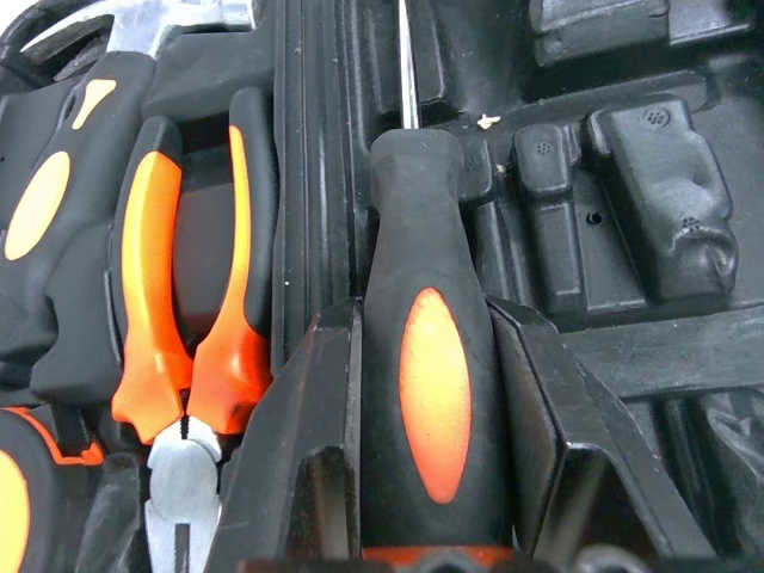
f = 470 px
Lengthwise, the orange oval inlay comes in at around 3.3 cm.
